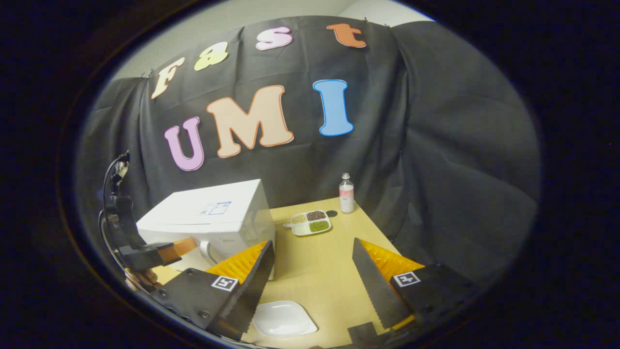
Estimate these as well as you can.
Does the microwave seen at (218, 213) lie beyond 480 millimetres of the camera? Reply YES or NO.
NO.

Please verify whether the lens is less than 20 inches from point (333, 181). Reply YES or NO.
NO.

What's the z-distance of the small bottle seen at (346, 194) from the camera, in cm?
59 centimetres.

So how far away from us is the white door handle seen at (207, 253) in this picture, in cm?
23 centimetres.

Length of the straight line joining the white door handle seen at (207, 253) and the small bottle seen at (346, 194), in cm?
51 centimetres.

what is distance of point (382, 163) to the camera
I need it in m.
0.73 metres.

